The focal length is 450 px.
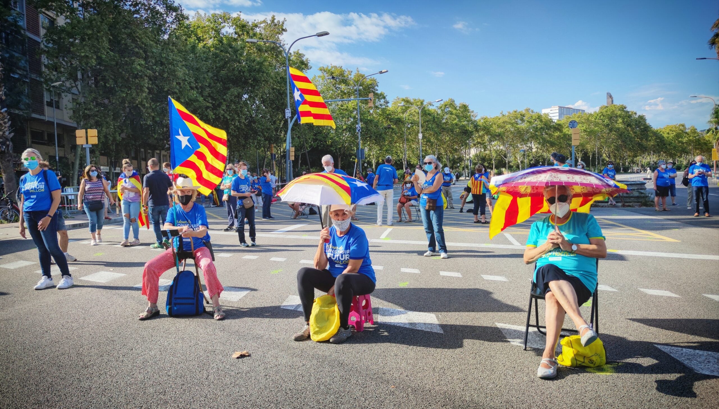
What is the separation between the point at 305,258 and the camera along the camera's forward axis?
27.3 ft

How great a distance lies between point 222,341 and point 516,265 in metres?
5.21

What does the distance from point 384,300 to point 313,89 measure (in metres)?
12.7

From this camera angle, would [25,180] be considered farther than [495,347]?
Yes

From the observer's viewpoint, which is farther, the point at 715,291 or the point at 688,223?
the point at 688,223

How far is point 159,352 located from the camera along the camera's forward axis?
3.95 m

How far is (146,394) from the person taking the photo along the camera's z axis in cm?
319

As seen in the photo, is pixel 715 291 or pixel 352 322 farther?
pixel 715 291

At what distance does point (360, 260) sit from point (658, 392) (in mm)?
2473

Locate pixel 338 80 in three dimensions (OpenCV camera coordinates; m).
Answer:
(-2.14, -12.90, 46.44)

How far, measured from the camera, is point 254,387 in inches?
129

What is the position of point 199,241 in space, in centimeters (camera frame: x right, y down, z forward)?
(-183, 42, 512)

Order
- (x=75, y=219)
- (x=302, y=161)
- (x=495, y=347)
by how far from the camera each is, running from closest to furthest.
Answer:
(x=495, y=347)
(x=75, y=219)
(x=302, y=161)

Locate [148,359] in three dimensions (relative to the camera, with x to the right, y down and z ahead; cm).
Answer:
(-179, 131, 379)

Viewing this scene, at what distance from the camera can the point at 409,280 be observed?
21.7 ft

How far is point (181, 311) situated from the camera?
4.86m

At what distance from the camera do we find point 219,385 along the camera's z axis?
3.32 m

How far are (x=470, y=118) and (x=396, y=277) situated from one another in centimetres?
6598

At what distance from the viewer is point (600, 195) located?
4.08m

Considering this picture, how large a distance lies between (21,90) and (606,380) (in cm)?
2716

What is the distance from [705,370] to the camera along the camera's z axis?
11.3 ft

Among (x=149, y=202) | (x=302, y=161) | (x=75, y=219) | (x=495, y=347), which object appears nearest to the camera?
(x=495, y=347)

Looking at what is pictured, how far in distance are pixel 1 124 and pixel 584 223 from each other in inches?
803
